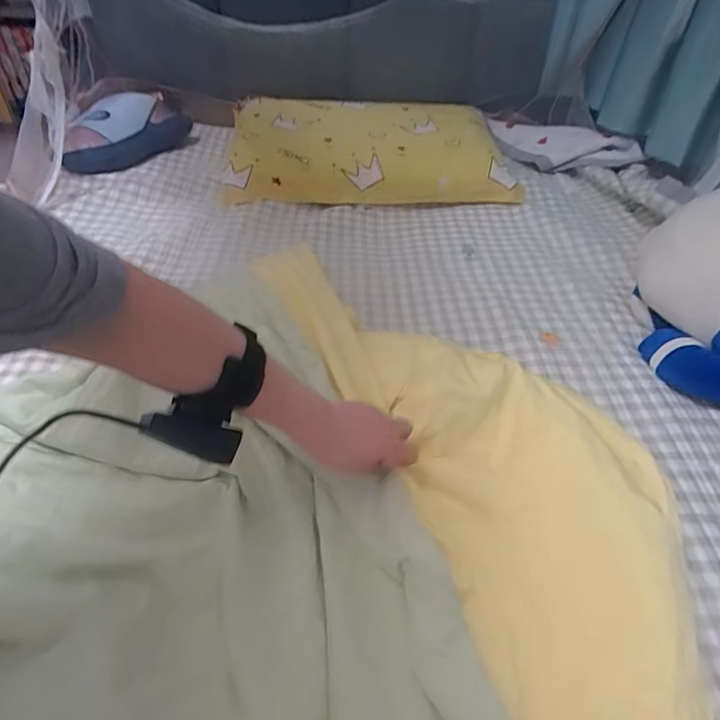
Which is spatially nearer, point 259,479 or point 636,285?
point 259,479

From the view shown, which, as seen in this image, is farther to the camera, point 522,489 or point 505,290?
point 505,290

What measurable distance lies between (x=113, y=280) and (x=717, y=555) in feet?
1.974

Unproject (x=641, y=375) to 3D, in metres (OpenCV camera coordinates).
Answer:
(0.392, 0.021, 0.659)

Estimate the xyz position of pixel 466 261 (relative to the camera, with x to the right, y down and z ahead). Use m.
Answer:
(0.196, -0.182, 0.871)

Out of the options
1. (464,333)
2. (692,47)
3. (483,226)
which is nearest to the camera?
(464,333)

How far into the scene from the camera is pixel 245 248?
0.874 metres

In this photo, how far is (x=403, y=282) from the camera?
32.44 inches

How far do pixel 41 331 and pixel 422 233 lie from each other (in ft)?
2.550

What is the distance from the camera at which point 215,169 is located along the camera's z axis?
39.96 inches

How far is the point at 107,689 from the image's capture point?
0.390m

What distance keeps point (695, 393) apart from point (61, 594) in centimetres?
76.0

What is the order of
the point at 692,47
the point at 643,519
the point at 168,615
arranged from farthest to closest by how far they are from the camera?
the point at 692,47 → the point at 643,519 → the point at 168,615

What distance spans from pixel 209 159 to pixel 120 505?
824mm

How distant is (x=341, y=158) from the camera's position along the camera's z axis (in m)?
0.972

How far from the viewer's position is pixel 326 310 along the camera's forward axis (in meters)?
0.640

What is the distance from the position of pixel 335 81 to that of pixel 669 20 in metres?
0.702

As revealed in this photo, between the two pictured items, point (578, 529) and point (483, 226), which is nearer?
point (578, 529)

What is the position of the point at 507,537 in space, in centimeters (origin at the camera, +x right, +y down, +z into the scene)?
(15.7, 18.9, 50.4)

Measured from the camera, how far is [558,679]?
406 mm

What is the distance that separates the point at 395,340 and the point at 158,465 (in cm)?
32.0

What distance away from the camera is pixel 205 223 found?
91.8 centimetres

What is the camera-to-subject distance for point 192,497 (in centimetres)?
49.7
